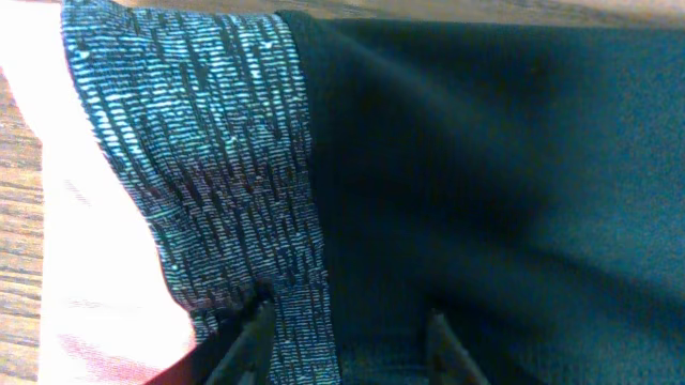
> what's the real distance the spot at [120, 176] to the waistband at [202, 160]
20mm.
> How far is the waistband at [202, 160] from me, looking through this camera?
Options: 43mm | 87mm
87mm
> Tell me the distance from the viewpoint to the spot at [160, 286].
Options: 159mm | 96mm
96mm
